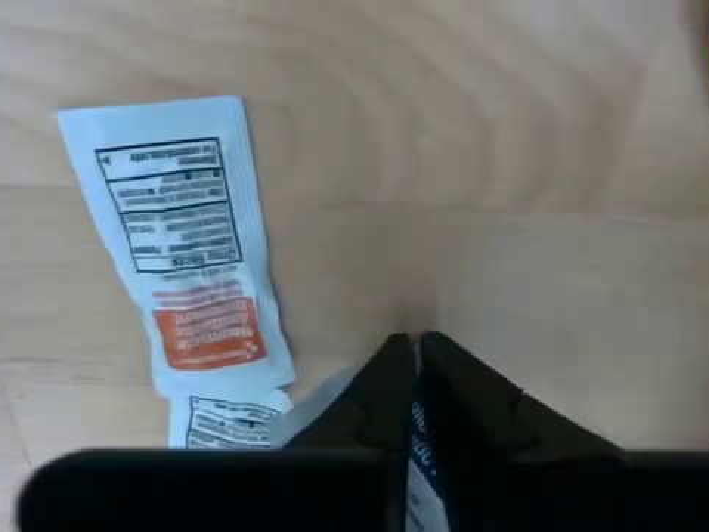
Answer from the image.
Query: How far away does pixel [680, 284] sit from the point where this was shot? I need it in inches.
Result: About 3.9 inches
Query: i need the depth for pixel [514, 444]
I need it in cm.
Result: About 5.7 centimeters
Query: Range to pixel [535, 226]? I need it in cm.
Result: About 9.0 centimeters
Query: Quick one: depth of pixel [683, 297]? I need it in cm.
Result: About 10.2 centimeters
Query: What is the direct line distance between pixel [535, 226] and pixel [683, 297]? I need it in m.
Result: About 0.042 meters
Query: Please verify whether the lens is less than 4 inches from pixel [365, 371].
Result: Yes
